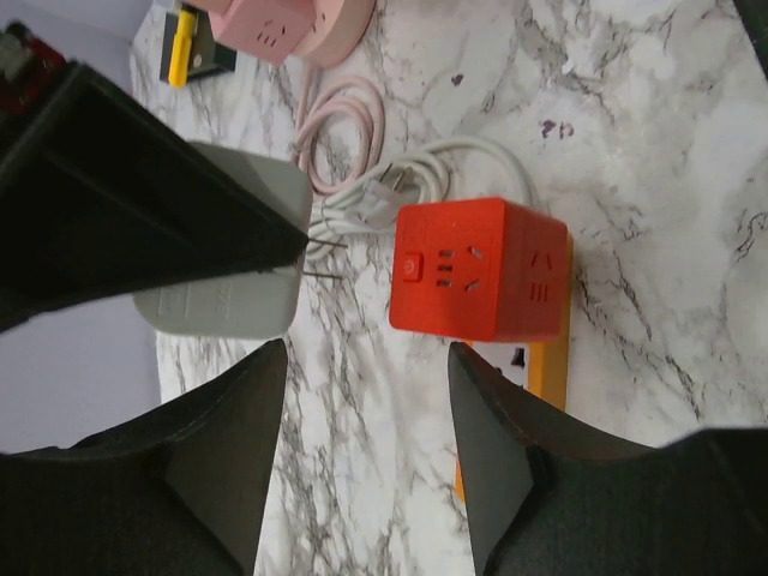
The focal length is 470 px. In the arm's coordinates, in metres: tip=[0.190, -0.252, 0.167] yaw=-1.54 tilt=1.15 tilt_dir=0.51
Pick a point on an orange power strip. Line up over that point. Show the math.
Orange power strip: pixel (552, 360)
Going straight down, the gripper lands at: (552, 343)
Offset right in the picture ≈ -0.004 m
Offset up in the picture ≈ -0.009 m
Picture right, in the arm's axes = (cos(yaw), sin(yaw)) = (cos(-1.54), sin(-1.54)) = (0.031, -1.000)
Picture up, in the arm's axes = (-sin(yaw), cos(yaw)) = (1.000, 0.031)
Move = offset right × picture right + offset up × picture up = -0.004 × (0.031, -1.000) + (-0.009) × (1.000, 0.031) = (-0.009, 0.004) m
Target = tip + move = (0.190, -0.252) + (-0.009, 0.004) = (0.181, -0.248) m
Distance to move = √((-0.009)² + 0.004²) = 0.010 m
Already lined up (within 0.02 m)? 0.010 < 0.02, so yes
